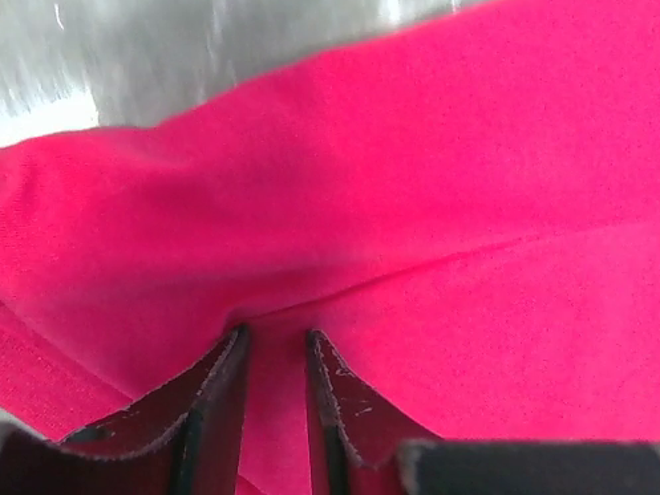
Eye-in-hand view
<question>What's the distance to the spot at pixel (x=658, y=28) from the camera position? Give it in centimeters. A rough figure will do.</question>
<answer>16 cm</answer>
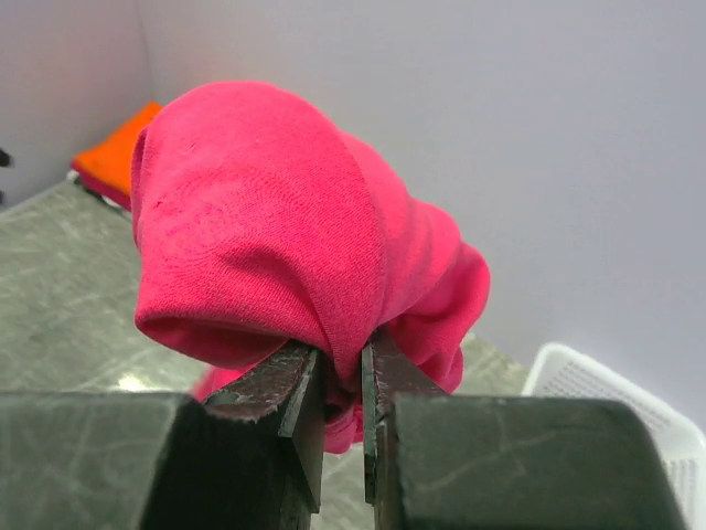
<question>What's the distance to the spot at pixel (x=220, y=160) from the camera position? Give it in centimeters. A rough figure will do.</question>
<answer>11 cm</answer>
